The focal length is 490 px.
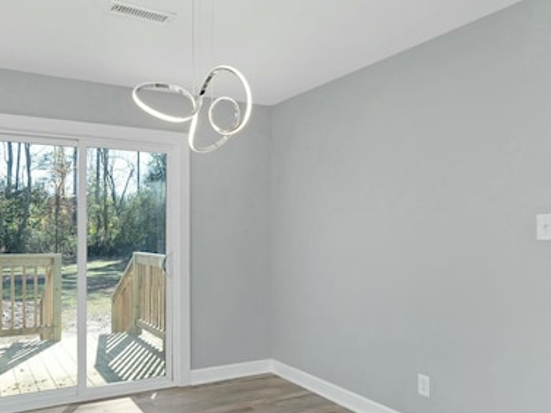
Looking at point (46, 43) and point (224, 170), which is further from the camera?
point (224, 170)

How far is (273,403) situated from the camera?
366cm

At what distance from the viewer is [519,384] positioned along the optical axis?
261 centimetres

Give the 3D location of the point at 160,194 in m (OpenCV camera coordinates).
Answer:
(-0.98, -0.10, 4.08)

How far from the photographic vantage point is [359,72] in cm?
369

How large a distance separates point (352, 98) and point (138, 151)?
5.73 ft

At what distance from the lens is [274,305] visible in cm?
451

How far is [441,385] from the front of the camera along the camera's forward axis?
2996 mm

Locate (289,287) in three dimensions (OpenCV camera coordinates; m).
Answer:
(0.11, 0.73, 4.35)

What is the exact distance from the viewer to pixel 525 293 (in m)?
2.61

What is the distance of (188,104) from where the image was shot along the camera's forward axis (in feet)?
14.0

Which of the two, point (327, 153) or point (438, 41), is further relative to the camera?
point (327, 153)

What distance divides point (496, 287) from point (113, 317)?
274cm

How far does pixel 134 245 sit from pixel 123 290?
1.25 feet

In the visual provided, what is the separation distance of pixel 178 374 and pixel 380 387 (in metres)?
1.65

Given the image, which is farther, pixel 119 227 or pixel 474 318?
pixel 119 227

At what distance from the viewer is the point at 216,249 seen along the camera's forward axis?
4.27 meters

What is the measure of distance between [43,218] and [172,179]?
109 cm

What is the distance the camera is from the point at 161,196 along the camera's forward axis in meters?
4.09

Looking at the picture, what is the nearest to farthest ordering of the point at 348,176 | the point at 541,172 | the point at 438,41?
1. the point at 541,172
2. the point at 438,41
3. the point at 348,176

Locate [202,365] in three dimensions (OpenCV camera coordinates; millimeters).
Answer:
(-633, 1380, 4140)

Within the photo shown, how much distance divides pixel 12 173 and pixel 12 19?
1.22 meters

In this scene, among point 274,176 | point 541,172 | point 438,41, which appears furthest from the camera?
point 274,176
